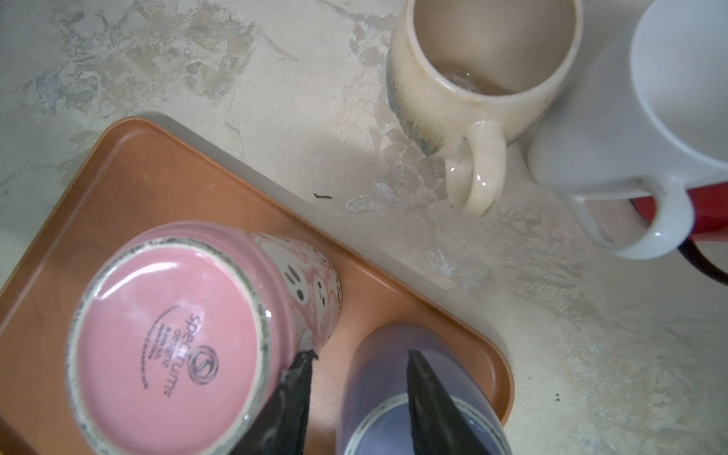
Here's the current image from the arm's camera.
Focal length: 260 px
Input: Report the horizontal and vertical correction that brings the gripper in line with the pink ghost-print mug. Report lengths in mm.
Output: Roughly 51 millimeters to the left and 26 millimeters up.
